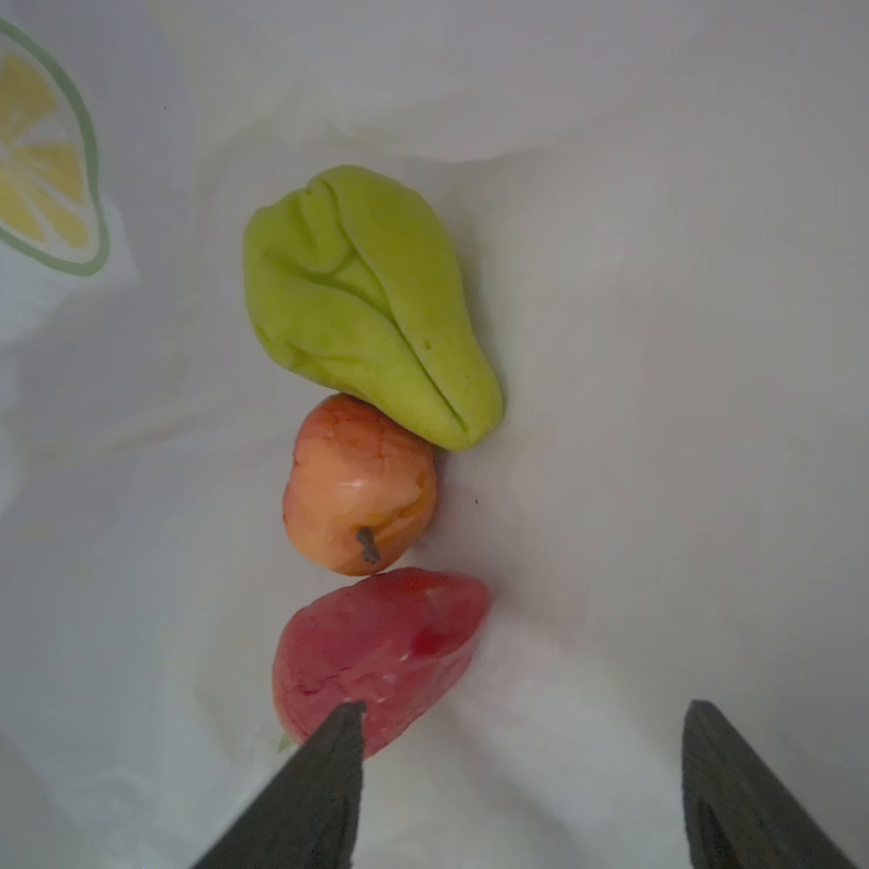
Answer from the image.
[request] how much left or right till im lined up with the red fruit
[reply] 2.5 centimeters to the left
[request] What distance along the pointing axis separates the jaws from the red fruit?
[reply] 2.9 centimeters
